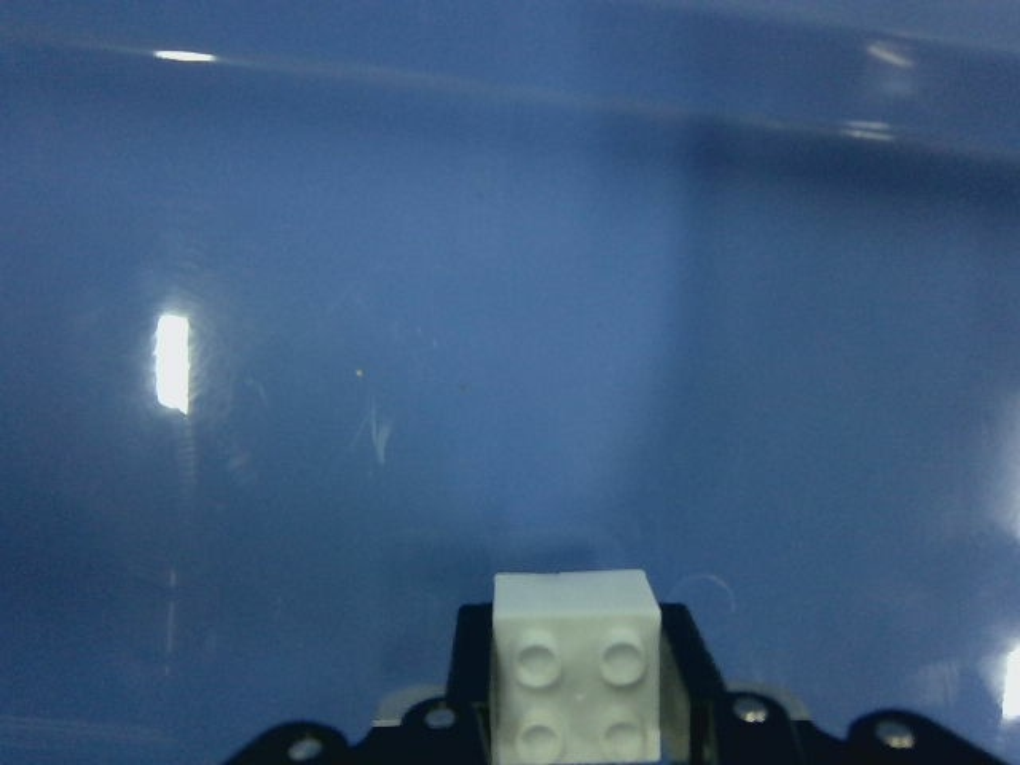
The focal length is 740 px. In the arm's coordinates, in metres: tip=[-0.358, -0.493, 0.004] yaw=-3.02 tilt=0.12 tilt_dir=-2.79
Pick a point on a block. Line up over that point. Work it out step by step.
Block: pixel (576, 636)
Spot straight below the gripper: (571, 650)
Gap right in the image: about -0.002 m
Gap up in the image: about 0.010 m
Image right, in the arm's axes = (cos(yaw), sin(yaw)) = (cos(-3.02), sin(-3.02)) = (-0.993, -0.121)
Image up, in the arm's axes = (-sin(yaw), cos(yaw)) = (0.121, -0.993)
Move = gap right * image right + gap up * image up = -0.002 * (-0.993, -0.121) + 0.010 * (0.121, -0.993) = (0.003, -0.010) m
Target = tip + move = (-0.358, -0.493) + (0.003, -0.010) = (-0.355, -0.503) m
Length of the move = sqrt(0.003^2 + (-0.010)^2) = 0.010 m
Lined up before moving (within 0.02 m)? 0.010 < 0.02, so yes
